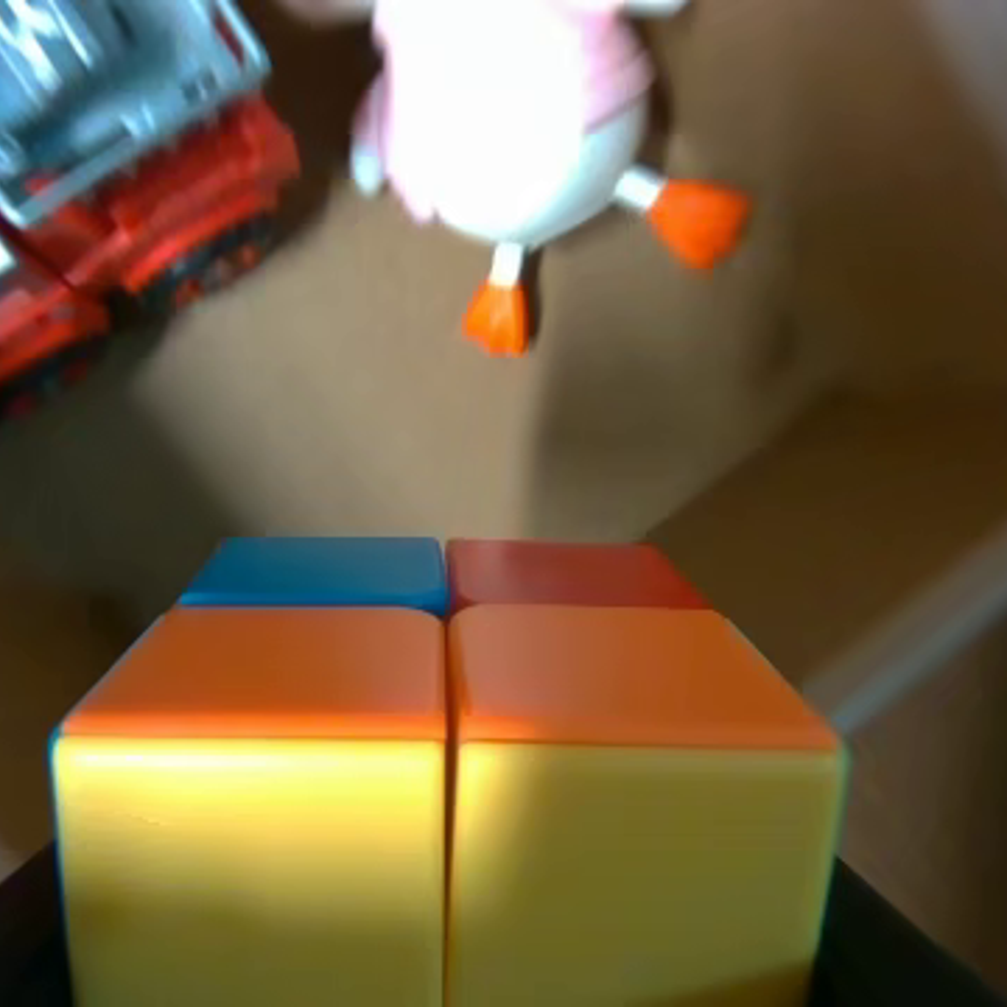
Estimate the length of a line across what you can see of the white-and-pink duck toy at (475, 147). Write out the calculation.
True size ≈ 6.7 cm
Opposite edges: (365, 192), (654, 77)
Size in the image = √((654 - 365)² + (192 - 77)²) = 311 px
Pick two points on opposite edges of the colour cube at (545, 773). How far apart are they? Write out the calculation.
True size ≈ 5.0 cm
Opposite edges: (54, 773), (843, 773)
Size in the image = 843 - 54 = 789 px
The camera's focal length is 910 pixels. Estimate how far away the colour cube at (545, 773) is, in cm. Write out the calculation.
Distance = focal length · true size / size in the image = 910 · 5.0 / 789 = 5.8 cm
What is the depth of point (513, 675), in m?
0.065
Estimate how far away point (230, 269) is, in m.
0.195
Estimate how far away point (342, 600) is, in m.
0.081
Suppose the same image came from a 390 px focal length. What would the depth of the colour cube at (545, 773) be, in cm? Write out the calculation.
Distance = focal length · true size / size in the image = 390 · 5.0 / 789 = 2.5 cm
